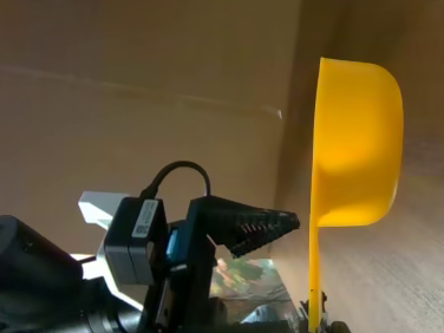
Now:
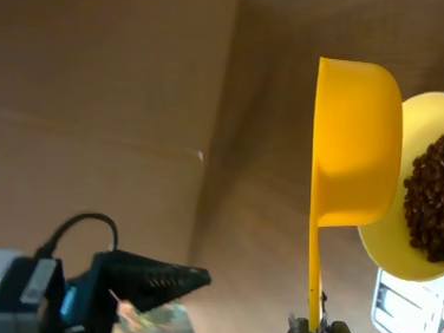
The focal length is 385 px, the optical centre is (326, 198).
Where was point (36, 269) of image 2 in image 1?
[142, 208]
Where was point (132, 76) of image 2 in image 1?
[210, 37]
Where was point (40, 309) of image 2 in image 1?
[149, 249]
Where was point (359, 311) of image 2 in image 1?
out of view
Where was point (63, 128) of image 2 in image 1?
[154, 94]
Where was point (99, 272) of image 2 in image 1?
[196, 216]
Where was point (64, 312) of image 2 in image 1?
[169, 252]
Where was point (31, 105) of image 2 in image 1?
[126, 75]
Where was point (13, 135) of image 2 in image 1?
[114, 104]
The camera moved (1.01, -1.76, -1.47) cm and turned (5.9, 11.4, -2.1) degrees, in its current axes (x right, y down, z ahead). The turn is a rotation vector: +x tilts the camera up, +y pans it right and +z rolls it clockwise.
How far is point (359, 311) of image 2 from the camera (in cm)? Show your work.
Match in image 1: out of view, so can't triangulate
Depth ≈ 40.1 cm
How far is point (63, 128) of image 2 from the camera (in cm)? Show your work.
Match in image 1: (154, 94)
Lens distortion: small
Corrected for the turn = (154, 94) rotated by (-5.9, -11.4, 2.1) degrees = (61, 118)
Shift in y = 118 − 128 = -10 px
Pixels from centre = 118 − 198 = -80 px
Depth = (focal length × move down − pixels from centre × move ahead) / shift = (385 × (-1.76) − (-80) × (-1.47)) / (-10) = (-677.6 − 117.6) / (-10) = -795.2 / (-10) = 79.5 cm
